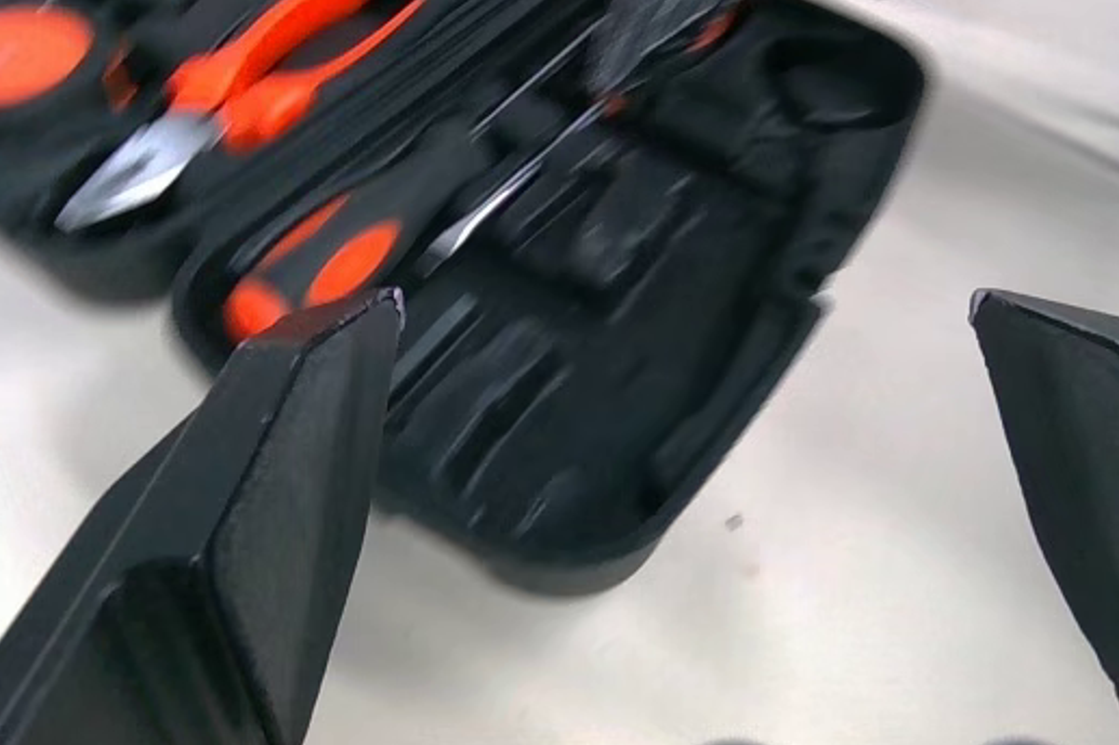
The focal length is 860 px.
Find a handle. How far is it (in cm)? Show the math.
Pixel: (349, 245)
Endpoints: (230, 332), (483, 150)
Size in the image = √((483 − 230)² + (332 − 150)²) = 312 px
Real size ≈ 8.9 cm
Depth = focal length × real size ÷ size in the image = 860 × 8.9 ÷ 312 = 24.5 cm
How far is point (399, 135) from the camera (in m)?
0.256
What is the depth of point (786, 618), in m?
0.197
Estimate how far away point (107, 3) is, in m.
0.279
